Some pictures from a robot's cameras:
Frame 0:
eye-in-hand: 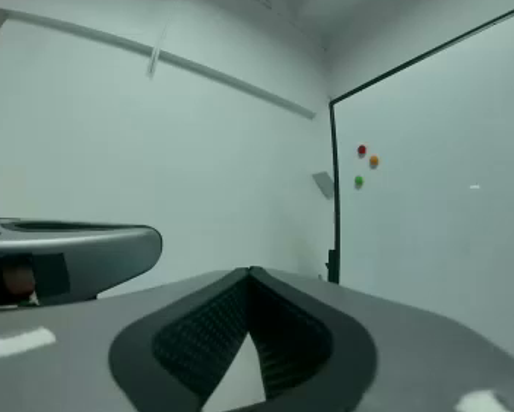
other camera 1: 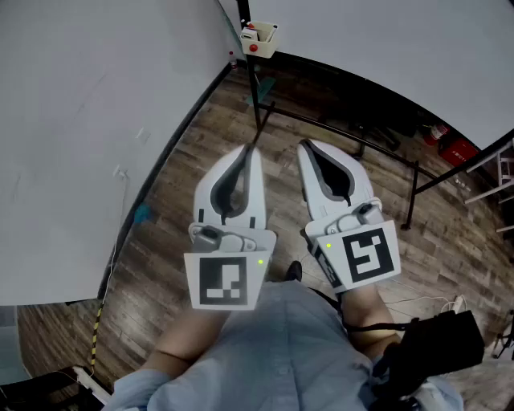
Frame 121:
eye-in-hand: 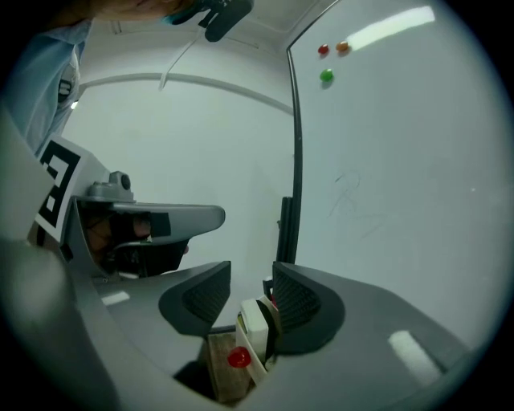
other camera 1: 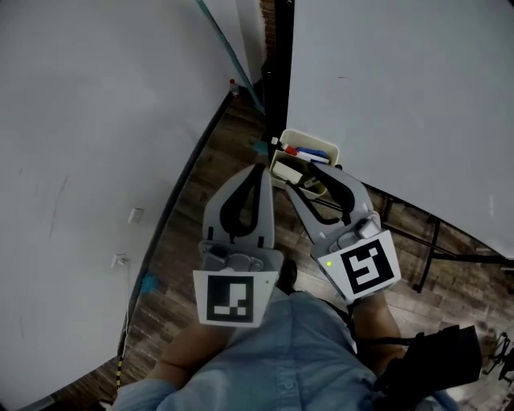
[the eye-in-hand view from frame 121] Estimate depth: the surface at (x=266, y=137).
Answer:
0.900m
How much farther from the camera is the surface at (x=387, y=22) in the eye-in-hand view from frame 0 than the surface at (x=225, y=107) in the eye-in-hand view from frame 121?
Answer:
0.377m
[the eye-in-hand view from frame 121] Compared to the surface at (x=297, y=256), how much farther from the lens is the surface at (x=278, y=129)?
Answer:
0.759m
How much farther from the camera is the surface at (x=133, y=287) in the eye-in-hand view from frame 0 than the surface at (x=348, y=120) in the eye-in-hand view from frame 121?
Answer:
0.812m
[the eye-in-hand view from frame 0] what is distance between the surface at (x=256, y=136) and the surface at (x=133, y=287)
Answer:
1.069m
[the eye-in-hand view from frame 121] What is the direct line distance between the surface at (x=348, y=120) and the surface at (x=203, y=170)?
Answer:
0.757m
